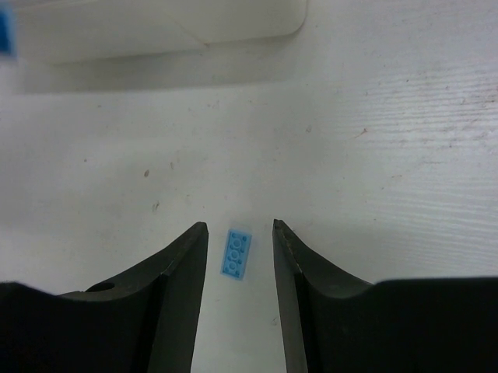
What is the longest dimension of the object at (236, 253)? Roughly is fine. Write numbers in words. three centimetres
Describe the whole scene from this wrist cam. Two black gripper fingers reach in from the bottom of the frame, with a small blue brick-like piece visible between them on a pale surface. A whitish object with a rounded corner sits along the top left, and a blurry blue patch shows at the left edge. The surface has a few dark specks and faint wood-like grain on the right.
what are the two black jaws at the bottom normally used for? Gripping and picking up objects
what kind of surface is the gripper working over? It's a pale, whitish-grey surface with some small dark marks and faint wood-like grain.
